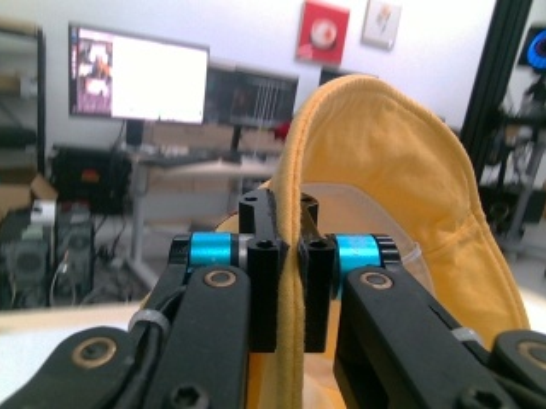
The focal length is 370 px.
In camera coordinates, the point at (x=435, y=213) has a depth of 21 centimeters.
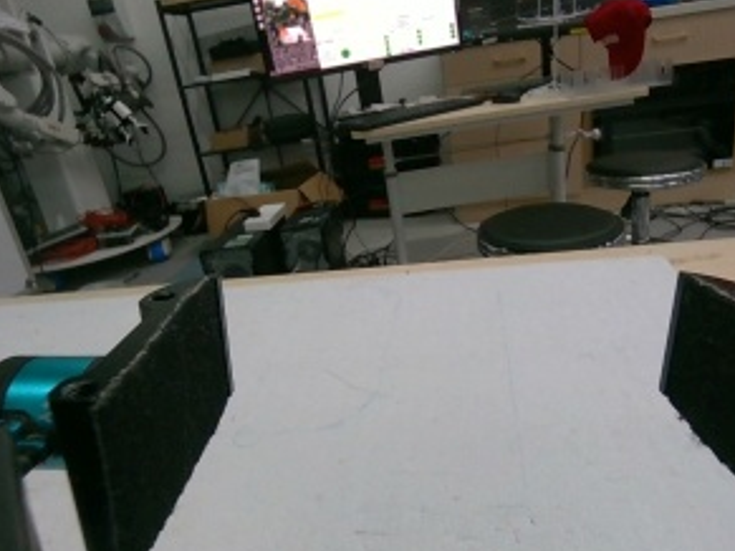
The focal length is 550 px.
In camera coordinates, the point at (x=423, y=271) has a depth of 47 centimeters.
